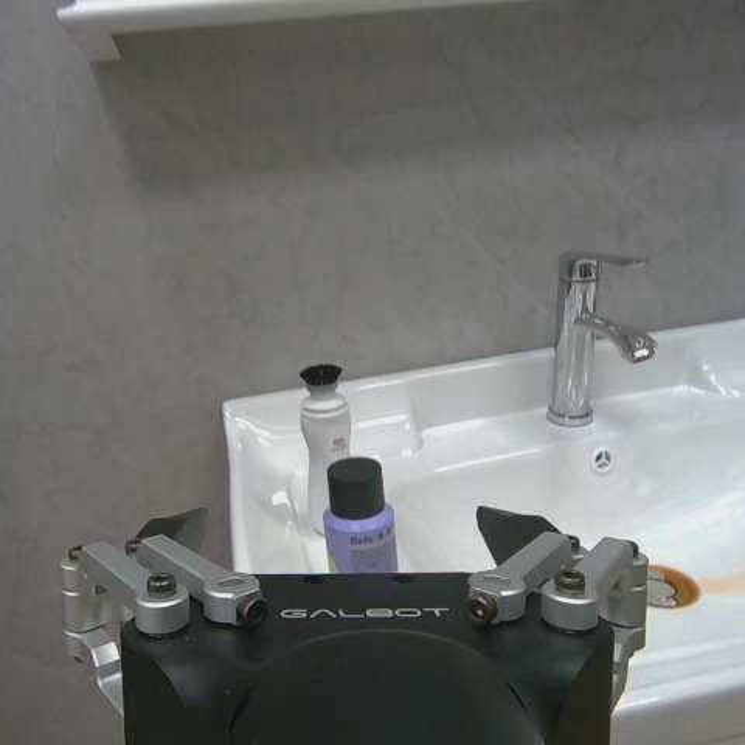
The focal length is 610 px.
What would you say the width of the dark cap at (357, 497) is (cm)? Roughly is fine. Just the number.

3

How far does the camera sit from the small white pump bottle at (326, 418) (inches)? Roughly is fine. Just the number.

19

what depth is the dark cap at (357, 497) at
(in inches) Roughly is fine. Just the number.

14

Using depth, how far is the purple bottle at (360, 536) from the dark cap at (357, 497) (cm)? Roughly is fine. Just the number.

2

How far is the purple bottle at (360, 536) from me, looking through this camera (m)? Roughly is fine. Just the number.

0.36

